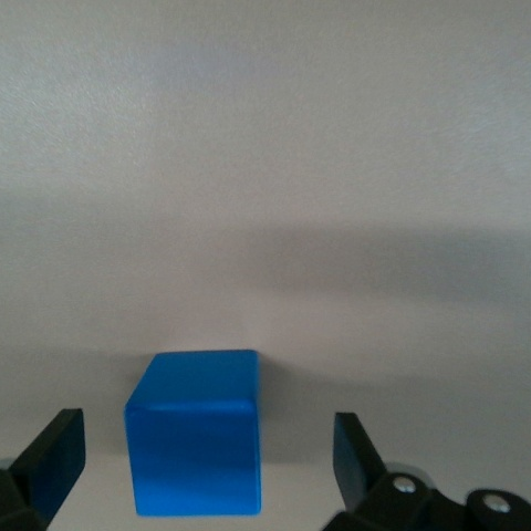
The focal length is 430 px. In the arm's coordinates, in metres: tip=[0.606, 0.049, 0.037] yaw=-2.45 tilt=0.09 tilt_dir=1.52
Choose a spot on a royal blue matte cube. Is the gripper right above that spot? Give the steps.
Royal blue matte cube: at (196, 433)
Spot straight below the gripper: (213, 423)
Gap right in the picture ≈ -0.005 m
Gap up in the picture ≈ -0.001 m
Picture right, in the arm's axes = (cos(yaw), sin(yaw)) = (cos(-2.45), sin(-2.45)) = (-0.770, -0.638)
Picture up, in the arm's axes = (-sin(yaw), cos(yaw)) = (0.638, -0.770)
Move = gap right × picture right + gap up × picture up = -0.005 × (-0.770, -0.638) + (-0.001) × (0.638, -0.770) = (0.003, 0.004) m
Target = tip + move = (0.606, 0.049) + (0.003, 0.004) = (0.609, 0.053) m
Distance to move = √(0.003² + 0.004²) = 0.005 m
Lined up (within 0.02 m)? 0.005 < 0.02, so yes
